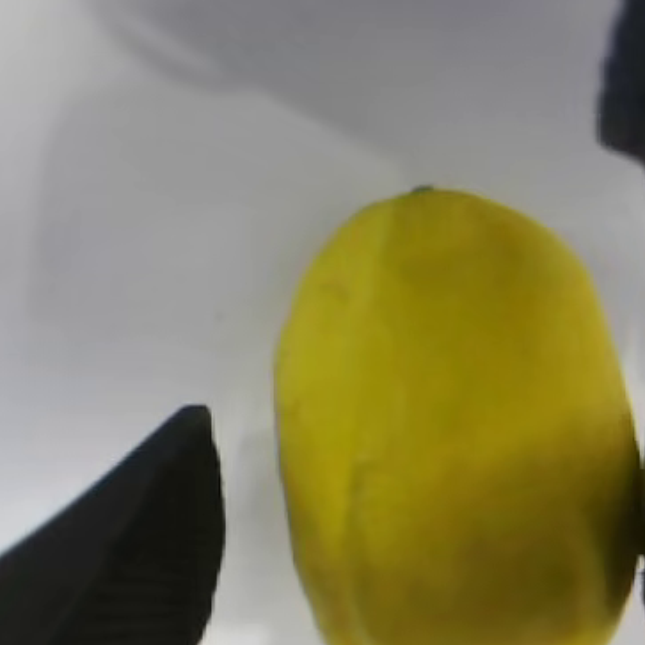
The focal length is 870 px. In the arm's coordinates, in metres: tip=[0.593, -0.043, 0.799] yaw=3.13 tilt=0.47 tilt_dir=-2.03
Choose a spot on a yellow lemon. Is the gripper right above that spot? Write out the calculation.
Yellow lemon: at (452, 455)
Where the gripper would land: (429, 463)
Offset right in the picture ≈ -0.002 m
Offset up in the picture ≈ 0.005 m
Picture right, in the arm's axes = (cos(yaw), sin(yaw)) = (cos(3.13), sin(3.13)) = (-1.000, 0.012)
Picture up, in the arm's axes = (-sin(yaw), cos(yaw)) = (-0.012, -1.000)
Move = offset right × picture right + offset up × picture up = -0.002 × (-1.000, 0.012) + 0.005 × (-0.012, -1.000) = (0.002, -0.005) m
New position = tip + move = (0.593, -0.043) + (0.002, -0.005) = (0.595, -0.048) m
Length of the move = √(0.002² + (-0.005)²) = 0.005 m
Lined up (within 0.02 m)? 0.005 < 0.02, so yes
